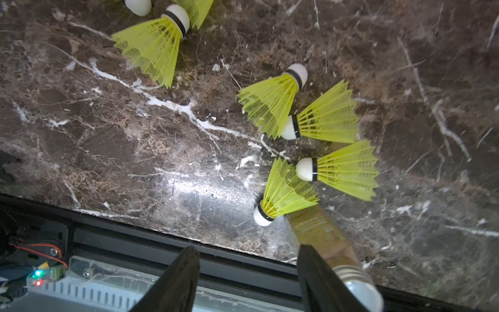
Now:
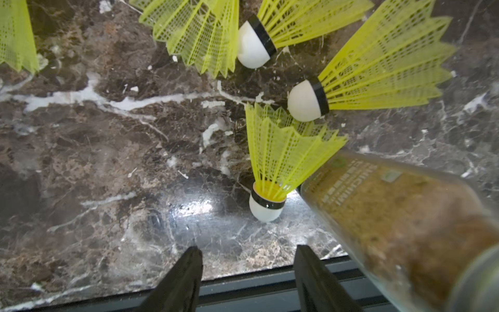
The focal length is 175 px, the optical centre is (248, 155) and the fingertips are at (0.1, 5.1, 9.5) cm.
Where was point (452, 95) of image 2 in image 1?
[393, 199]
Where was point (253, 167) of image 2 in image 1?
[265, 192]
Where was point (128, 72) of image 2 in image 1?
[214, 108]
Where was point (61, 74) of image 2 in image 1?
[175, 92]
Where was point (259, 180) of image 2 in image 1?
[266, 201]
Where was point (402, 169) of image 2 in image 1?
[334, 228]
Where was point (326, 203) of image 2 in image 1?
[296, 229]
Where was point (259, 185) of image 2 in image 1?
[264, 203]
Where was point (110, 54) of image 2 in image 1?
[208, 94]
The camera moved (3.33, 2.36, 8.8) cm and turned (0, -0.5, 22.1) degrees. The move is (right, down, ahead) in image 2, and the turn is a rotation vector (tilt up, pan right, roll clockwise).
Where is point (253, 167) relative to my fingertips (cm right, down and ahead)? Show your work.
Match in image 1: (265, 192)
Lens distortion: small
With the camera's turn undone = (265, 192) rotated by (0, 0.5, -22.1) degrees = (279, 183)
Parallax in x = 279 - 253 = 26 px
Pixels from centre = 279 - 248 = 31 px
Depth = (focal length · move right - pixels from centre · move ahead) / parallax = (175 · 3.33 - 31 · 8.8) / 26 = (582.75 - 272.8) / 26 = 309.95 / 26 = 11.9 cm
Right of the camera = (x - centre x) · depth / focal length = (253 - 248) · 11.9 / 175 = 0.3 cm
Down from the camera = (y - centre y) · depth / focal length = (167 - 155) · 11.9 / 175 = 0.8 cm
Offset = (right, down, depth) - fingertips = (0.3, 0.8, 11.9) - (0.1, 5.1, 9.5) = (0.2, -4.3, 2.4) cm
Is that point where the fingertips would close? no
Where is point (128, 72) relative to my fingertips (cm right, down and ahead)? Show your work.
Match in image 1: (214, 108)
Lens distortion: small
With the camera's turn undone = (214, 108) rotated by (0, 0.5, -22.1) degrees = (200, 124)
Parallax in x = 200 - 128 = 72 px
Pixels from centre = 200 - 248 = -48 px
Depth = (focal length · move right - pixels from centre · move ahead) / parallax = (175 · 3.33 - (-48) · 8.8) / 72 = (582.75 - (-422.4)) / 72 = 1005.15 / 72 = 14.0 cm
Right of the camera ≈ -9.7 cm
Down from the camera ≈ -6.1 cm
Offset = (right, down, depth) - fingertips = (-9.7, -6.1, 14.0) - (0.1, 5.1, 9.5) = (-9.8, -11.2, 4.5) cm
Is that point where the fingertips would close? no
